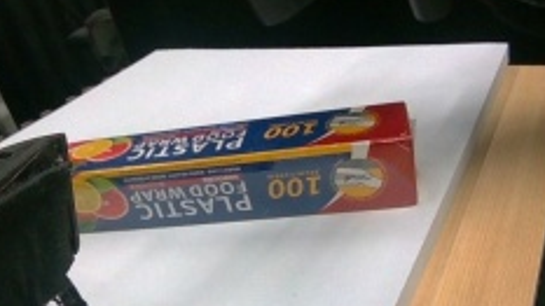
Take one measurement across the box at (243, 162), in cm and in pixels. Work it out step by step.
Physical size ≈ 6.8 cm
Edges: (240, 122), (248, 218)
Size in the image = √((248 − 240)² + (218 − 122)²) = 96 px
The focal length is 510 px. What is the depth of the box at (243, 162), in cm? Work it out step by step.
Distance = focal length × physical size ÷ size in the image = 510 × 6.8 ÷ 96 = 36.1 cm
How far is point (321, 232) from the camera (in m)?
0.33
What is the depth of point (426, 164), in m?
0.37
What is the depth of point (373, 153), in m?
0.32
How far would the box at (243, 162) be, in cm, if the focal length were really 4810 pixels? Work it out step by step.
Distance = focal length × physical size ÷ size in the image = 4810 × 6.8 ÷ 96 = 340.7 cm
